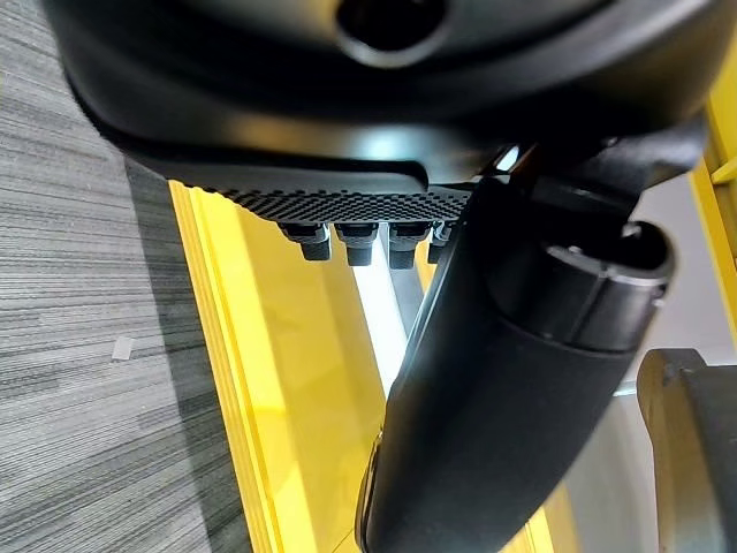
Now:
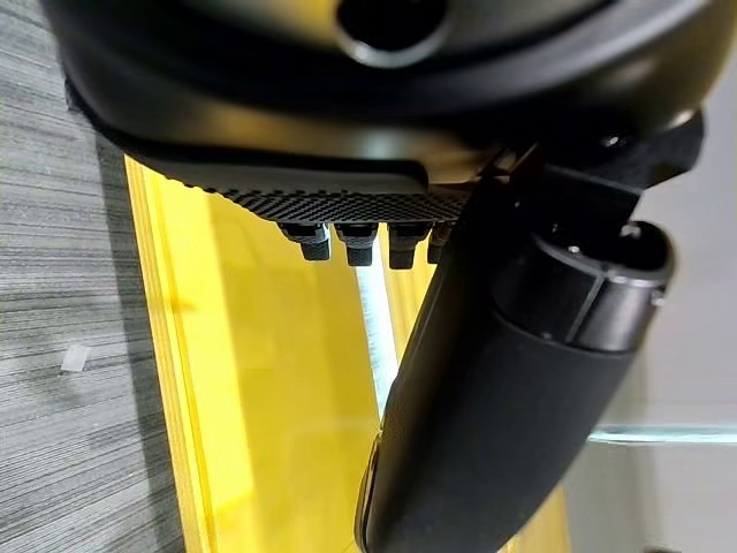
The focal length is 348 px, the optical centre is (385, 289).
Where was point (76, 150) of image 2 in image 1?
[109, 169]
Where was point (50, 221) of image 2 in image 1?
[93, 230]
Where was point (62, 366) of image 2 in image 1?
[113, 355]
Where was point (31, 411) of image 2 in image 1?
[89, 394]
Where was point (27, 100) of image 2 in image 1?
[67, 127]
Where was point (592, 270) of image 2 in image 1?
on the gripper
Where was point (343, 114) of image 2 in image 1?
on the gripper
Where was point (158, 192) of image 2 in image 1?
[195, 198]
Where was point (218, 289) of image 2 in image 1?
[247, 278]
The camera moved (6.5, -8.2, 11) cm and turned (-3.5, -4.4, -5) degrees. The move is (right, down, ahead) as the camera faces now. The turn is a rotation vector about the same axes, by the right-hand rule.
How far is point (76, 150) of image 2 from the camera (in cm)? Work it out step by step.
In image 1: (109, 169)
Lens distortion: small
Without the rotation = (109, 169) rotated by (3.5, 4.4, 5) degrees = (156, 130)
Disparity in x = 156 − 76 = 80 px
Pixels from centre = 156 − 385 = -229 px
Depth = (focal length × move right − pixels from centre × move ahead) ÷ disparity = (348 × 6.5 − (-229) × 11) ÷ 80 = (2262 − (-2519)) ÷ 80 = 4781 ÷ 80 = 59.8 cm
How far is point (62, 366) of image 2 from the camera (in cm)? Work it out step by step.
In image 1: (113, 355)
Lens distortion: small
Without the rotation = (113, 355) rotated by (3.5, 4.4, 5) degrees = (152, 309)
Disparity in x = 152 − 62 = 90 px
Pixels from centre = 152 − 385 = -233 px
Depth = (focal length × move right − pixels from centre × move ahead) ÷ disparity = (348 × 6.5 − (-233) × 11) ÷ 90 = (2262 − (-2563)) ÷ 90 = 4825 ÷ 90 = 53.6 cm
